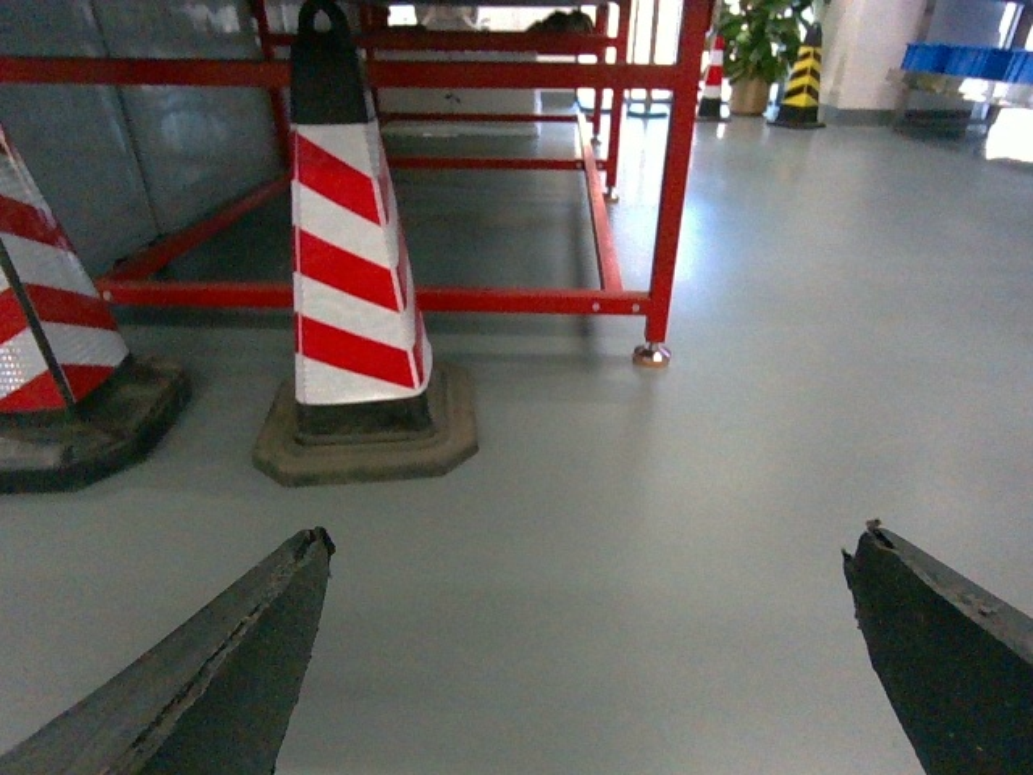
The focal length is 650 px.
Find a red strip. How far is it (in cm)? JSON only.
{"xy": [320, 170], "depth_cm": 90.3}
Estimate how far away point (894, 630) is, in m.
0.092
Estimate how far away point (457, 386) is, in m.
1.224
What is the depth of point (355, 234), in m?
0.942
